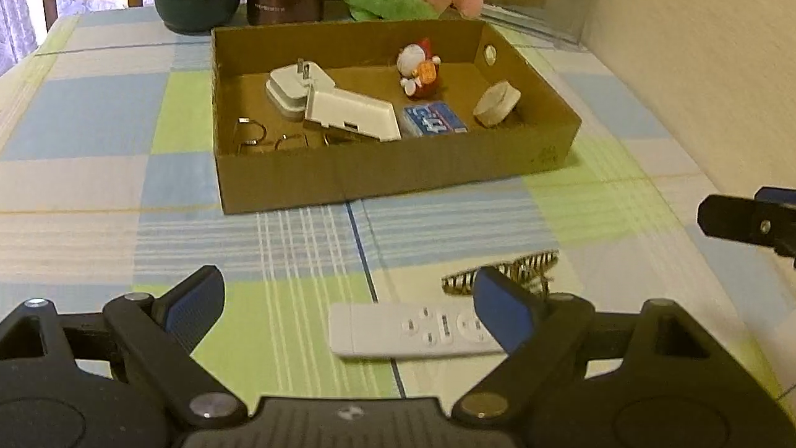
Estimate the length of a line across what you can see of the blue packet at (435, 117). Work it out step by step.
Real size ≈ 5.8 cm
Edges: (400, 121), (458, 116)
Size in the image = √((458 - 400)² + (121 - 116)²) = 58 px
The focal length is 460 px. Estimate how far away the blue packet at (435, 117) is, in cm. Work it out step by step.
Distance = focal length × real size / size in the image = 460 × 5.8 / 58 = 46.0 cm
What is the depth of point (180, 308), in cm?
10.6
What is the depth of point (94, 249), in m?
0.32
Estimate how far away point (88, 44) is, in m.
0.55
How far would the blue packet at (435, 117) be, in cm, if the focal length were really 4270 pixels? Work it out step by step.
Distance = focal length × real size / size in the image = 4270 × 5.8 / 58 = 427.0 cm
